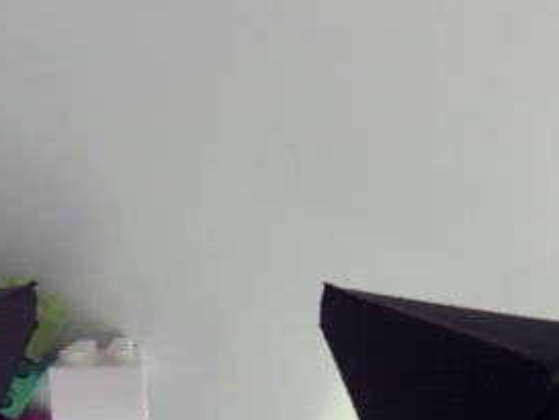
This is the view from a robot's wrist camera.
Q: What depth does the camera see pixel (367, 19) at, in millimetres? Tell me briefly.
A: Around 270 mm.
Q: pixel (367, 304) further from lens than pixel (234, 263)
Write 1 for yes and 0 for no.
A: 0
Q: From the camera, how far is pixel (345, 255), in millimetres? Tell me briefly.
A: Maybe 234 mm.
